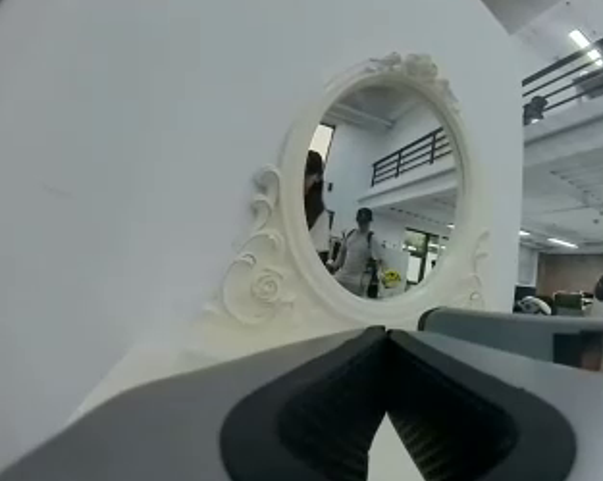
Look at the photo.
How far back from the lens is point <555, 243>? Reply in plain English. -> The depth of point <555, 243> is 412.7 centimeters.
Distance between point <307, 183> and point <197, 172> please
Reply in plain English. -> Going straight from point <307, 183> to point <197, 172> covers 23.4 centimeters.
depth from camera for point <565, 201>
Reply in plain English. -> Relative to the camera, point <565, 201> sits at a depth of 343.5 centimeters.
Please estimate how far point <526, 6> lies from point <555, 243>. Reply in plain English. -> Measured in 3D, the distance from point <526, 6> to point <555, 243> is 428.2 centimeters.
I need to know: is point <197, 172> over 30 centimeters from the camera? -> yes
